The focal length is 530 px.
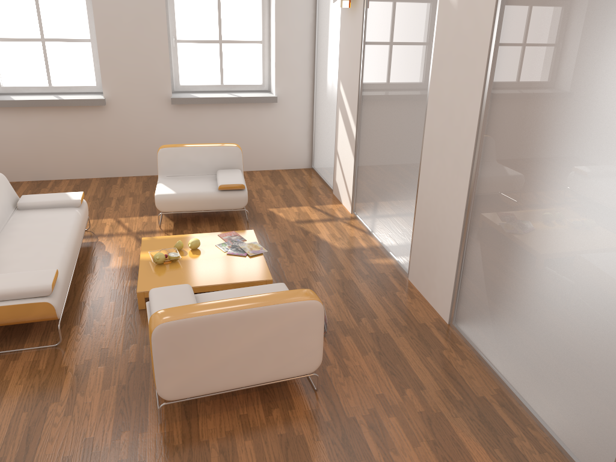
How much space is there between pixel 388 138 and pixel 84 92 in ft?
13.7

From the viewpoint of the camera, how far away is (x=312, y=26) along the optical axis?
6.73m

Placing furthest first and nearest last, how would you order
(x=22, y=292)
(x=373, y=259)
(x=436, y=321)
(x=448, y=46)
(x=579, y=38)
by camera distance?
(x=373, y=259) → (x=436, y=321) → (x=448, y=46) → (x=22, y=292) → (x=579, y=38)

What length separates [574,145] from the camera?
99.4 inches

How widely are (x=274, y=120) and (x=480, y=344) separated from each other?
4.51m

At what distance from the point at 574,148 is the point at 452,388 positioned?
5.06 ft

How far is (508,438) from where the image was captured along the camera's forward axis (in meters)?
2.83

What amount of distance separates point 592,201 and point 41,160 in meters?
6.22

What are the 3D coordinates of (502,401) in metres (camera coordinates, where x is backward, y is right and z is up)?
(-3.10, 1.13, -0.99)

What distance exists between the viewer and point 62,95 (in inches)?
256

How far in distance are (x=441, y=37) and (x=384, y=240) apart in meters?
1.96

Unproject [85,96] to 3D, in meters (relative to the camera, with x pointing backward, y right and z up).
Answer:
(-6.51, -2.71, 1.64)

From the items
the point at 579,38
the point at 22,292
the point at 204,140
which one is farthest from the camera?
the point at 204,140

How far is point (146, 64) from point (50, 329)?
12.7 feet

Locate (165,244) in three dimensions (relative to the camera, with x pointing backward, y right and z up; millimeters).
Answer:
(-4626, -1234, -117)

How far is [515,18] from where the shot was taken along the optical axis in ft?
9.45

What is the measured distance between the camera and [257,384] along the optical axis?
2928 millimetres

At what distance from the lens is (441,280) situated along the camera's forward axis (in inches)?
153

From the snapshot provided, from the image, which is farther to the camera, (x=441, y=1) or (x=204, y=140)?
(x=204, y=140)

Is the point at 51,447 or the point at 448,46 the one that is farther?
the point at 448,46

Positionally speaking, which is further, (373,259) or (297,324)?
(373,259)

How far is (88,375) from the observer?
3221 mm

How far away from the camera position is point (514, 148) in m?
2.98
